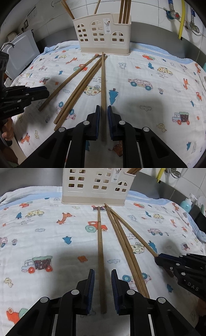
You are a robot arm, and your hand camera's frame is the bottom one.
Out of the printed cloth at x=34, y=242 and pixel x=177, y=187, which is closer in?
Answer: Pretty sure it's the printed cloth at x=34, y=242.
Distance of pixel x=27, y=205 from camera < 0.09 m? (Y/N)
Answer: N.
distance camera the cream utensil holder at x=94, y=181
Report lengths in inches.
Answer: Somewhere near 8.2 in.
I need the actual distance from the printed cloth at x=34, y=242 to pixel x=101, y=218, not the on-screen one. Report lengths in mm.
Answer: That's roughly 153 mm.
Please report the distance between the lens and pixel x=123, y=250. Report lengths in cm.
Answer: Roughly 18.3 cm.
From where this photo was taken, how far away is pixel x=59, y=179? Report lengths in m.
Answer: The camera is 0.254 m from pixel x=59, y=179.
